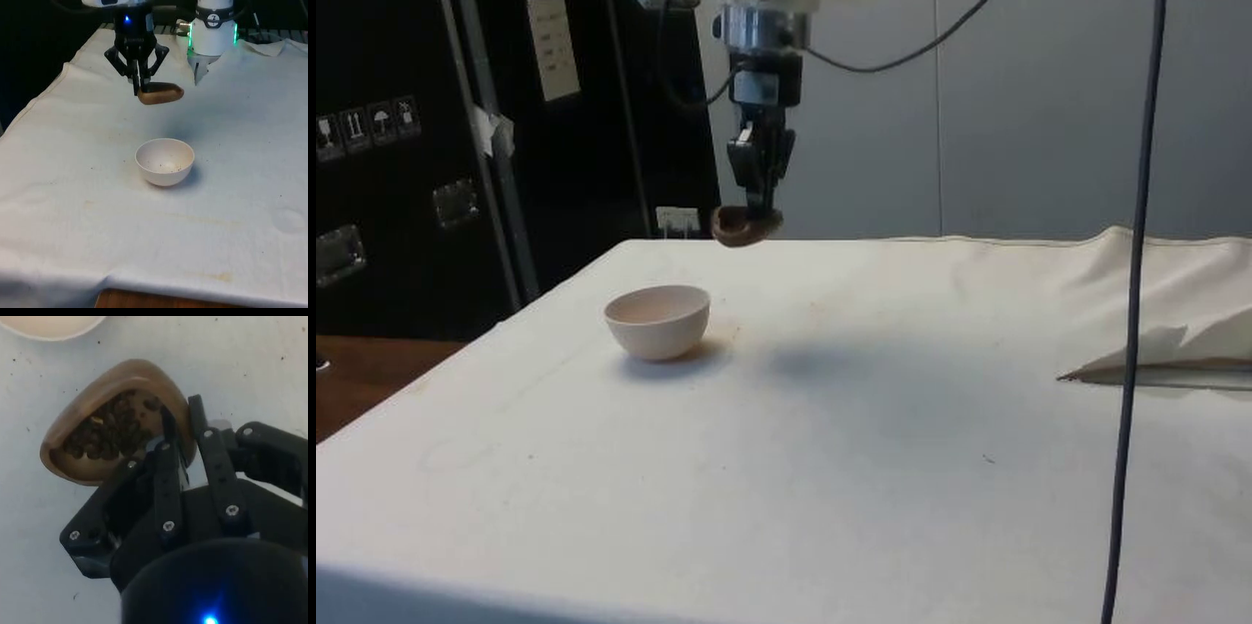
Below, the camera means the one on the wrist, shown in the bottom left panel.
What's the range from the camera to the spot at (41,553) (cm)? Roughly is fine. About 53cm from the camera.
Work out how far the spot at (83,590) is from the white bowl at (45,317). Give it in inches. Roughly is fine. Approximately 14in.
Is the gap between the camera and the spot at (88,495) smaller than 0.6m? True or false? True
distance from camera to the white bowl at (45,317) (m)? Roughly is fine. 0.34m or so.
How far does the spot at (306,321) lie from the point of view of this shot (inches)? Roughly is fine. Close to 14in.
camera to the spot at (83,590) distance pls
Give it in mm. Approximately 564mm.
